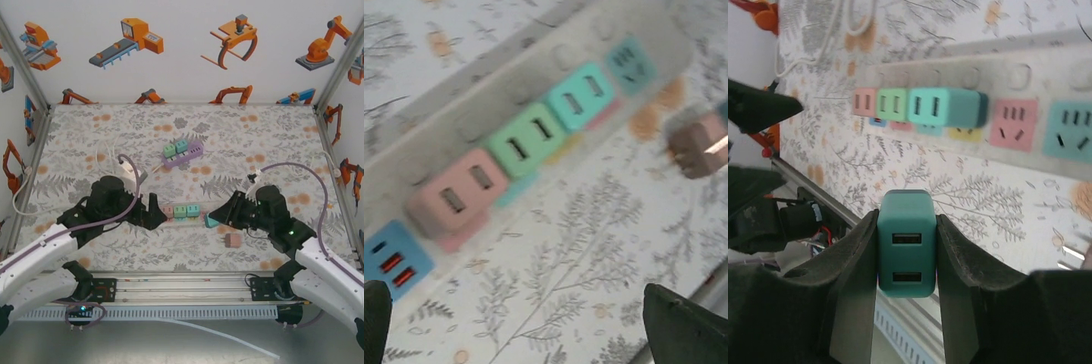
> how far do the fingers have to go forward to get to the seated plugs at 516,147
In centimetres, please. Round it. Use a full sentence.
The fingertips would come level with the seated plugs at 516,147 after a forward move of 9 cm.
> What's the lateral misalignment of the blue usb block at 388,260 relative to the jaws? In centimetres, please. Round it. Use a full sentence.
I need to move sideways to line up with the blue usb block at 388,260, and the move is 7 cm left.
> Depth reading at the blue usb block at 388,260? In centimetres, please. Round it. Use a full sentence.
The depth of the blue usb block at 388,260 is 23 cm.
